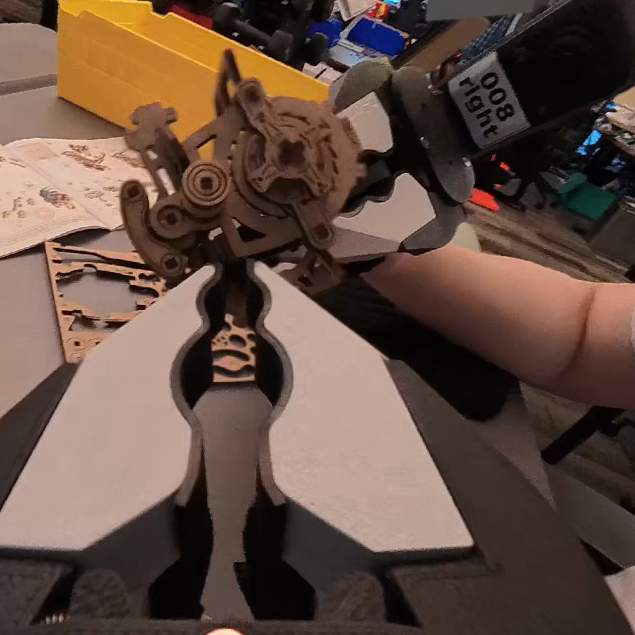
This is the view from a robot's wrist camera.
Q1. Please report the distance between the lens and the punched-out wooden sheet at (x=101, y=296). [meters] A rough figure will do. Return JSON.
A1. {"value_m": 0.32}

Q2. Work out how far the wooden model at (x=244, y=189) is from the camera's viewpoint. [meters] A rough figure will do. Return JSON.
A2. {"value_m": 0.14}

Q3. For the point at (x=575, y=248) and the point at (x=99, y=117), which is farther from the camera? Return JSON.
A3. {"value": "point at (x=575, y=248)"}

